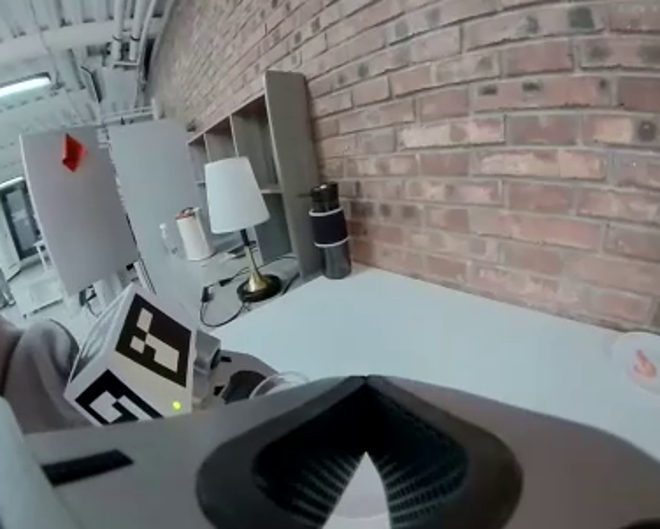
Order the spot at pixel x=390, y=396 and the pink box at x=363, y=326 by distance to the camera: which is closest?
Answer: not in view
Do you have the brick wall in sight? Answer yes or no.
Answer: yes
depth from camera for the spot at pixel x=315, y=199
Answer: 0.661 metres
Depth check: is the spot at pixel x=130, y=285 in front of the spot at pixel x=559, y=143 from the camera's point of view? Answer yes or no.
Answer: yes
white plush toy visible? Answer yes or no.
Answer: no
